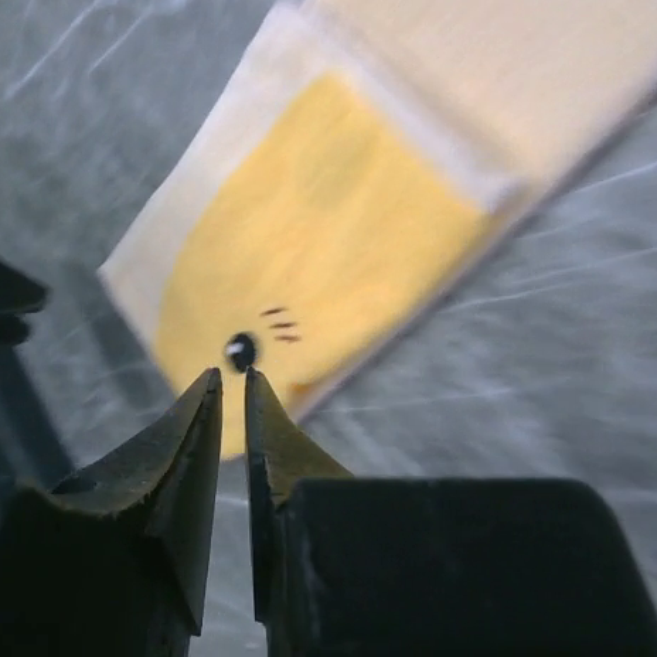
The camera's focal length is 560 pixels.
(1) Horizontal alignment with the yellow terry towel located at [323, 203] requires moving which way, left or right?
Solution: right
(2) For alignment with the yellow cloth located at [336, 231], would you move the gripper left or right?
Solution: right
(3) Is the yellow cloth located at [336, 231] beyond where the jaws end up after a 43 mm advance along their pointing direction?
Solution: yep
